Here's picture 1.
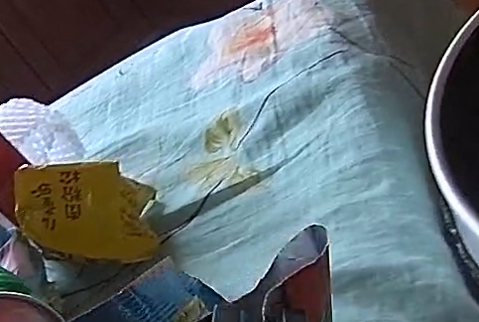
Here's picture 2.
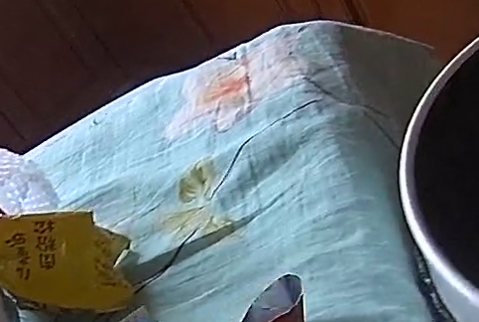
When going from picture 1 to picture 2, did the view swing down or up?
up
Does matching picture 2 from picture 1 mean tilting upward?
yes
